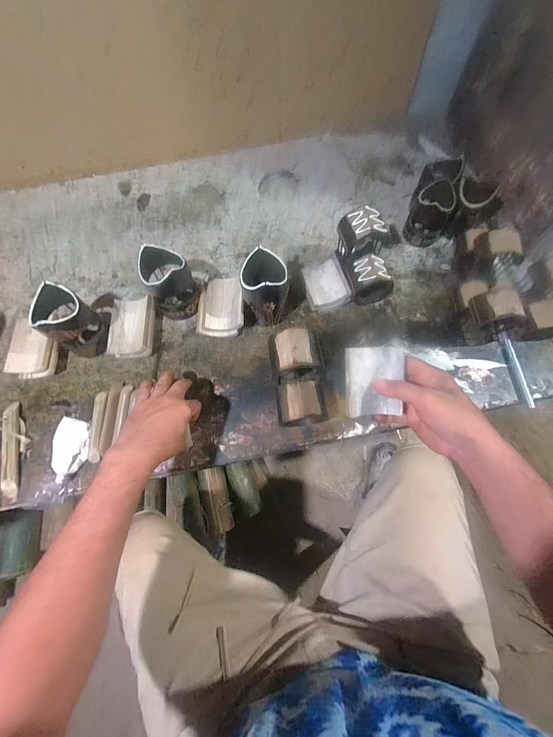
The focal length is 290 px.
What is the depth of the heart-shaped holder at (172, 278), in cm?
53.1
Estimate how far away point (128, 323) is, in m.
0.532
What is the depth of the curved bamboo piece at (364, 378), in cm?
35.5
